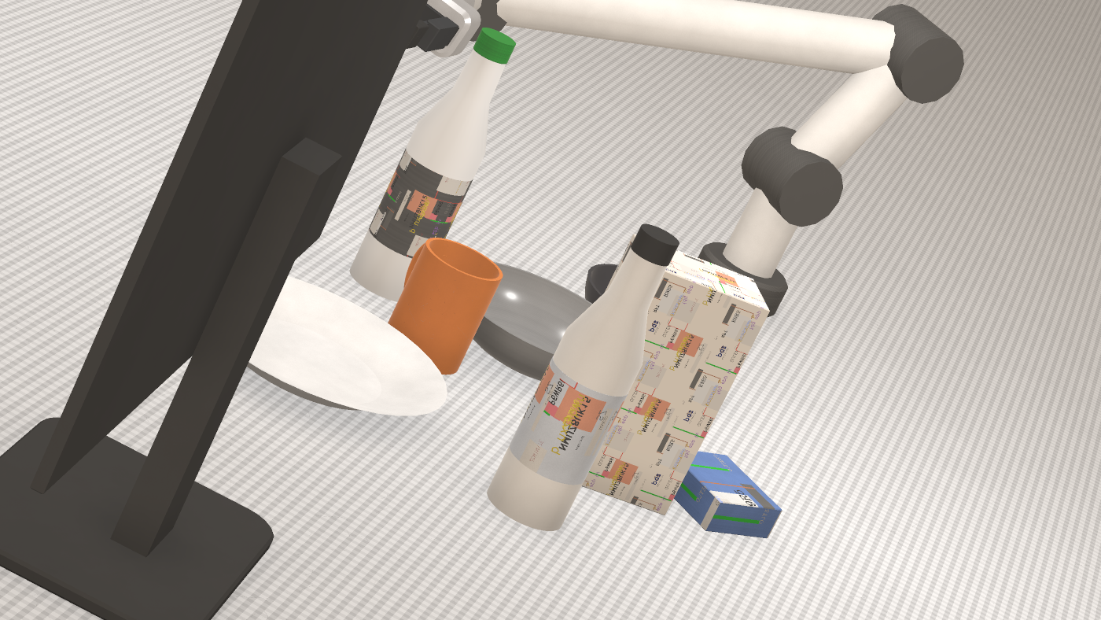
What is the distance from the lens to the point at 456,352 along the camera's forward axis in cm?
244.6

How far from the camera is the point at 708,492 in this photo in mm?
2400

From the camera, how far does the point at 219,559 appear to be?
1.966 meters

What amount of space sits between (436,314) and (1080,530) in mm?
697

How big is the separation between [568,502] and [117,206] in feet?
1.528

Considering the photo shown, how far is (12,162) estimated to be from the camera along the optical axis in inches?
96.64

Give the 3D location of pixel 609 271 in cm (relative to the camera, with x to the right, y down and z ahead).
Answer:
(5.2, -3.4, 272.1)

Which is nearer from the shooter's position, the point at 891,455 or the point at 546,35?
the point at 891,455

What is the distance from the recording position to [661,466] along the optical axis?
7.778 feet

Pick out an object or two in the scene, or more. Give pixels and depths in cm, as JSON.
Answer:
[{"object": "bottle", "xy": [582, 392], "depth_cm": 221.9}]

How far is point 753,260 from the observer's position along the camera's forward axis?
2.926 metres

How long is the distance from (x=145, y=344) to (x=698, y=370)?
27.88 inches

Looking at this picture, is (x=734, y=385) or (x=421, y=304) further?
(x=734, y=385)

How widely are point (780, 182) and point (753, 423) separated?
30.7 cm

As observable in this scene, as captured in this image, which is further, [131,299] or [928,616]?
[928,616]

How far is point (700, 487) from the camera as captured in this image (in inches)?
94.77

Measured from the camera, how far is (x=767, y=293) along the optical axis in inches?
115.09

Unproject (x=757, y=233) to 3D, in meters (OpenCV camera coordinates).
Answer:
(0.193, -0.071, 2.919)
